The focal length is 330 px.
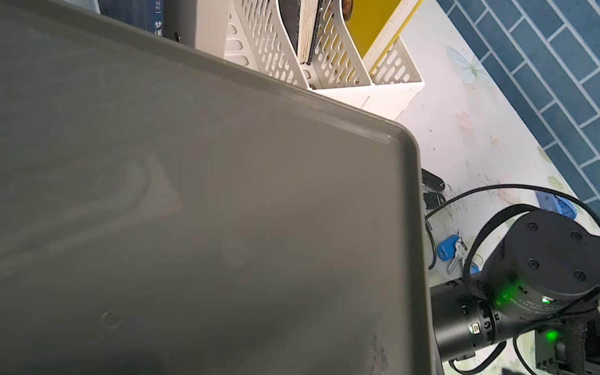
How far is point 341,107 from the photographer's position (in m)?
0.157

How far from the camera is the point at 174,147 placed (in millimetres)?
132

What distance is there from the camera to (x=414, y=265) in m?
0.139

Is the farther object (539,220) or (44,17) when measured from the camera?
(539,220)

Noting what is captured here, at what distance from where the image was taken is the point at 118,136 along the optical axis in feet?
0.420

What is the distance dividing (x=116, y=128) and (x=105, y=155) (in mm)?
11

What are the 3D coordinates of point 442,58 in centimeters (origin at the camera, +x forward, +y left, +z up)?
(59.0, -26.8, 22.4)

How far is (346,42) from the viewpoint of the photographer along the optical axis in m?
0.392

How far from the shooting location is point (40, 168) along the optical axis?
11.6 cm

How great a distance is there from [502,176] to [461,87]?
0.170 m

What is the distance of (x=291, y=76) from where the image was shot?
36.9 cm

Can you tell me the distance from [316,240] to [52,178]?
0.089 m

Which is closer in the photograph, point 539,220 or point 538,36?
point 539,220

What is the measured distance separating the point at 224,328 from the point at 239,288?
0.041 feet

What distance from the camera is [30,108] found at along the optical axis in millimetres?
124

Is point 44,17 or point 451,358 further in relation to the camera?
point 451,358

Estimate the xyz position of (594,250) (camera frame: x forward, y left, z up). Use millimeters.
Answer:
(192, -191, -38)

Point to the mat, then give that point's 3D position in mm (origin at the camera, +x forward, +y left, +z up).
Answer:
(482, 131), at (542, -318, 89)
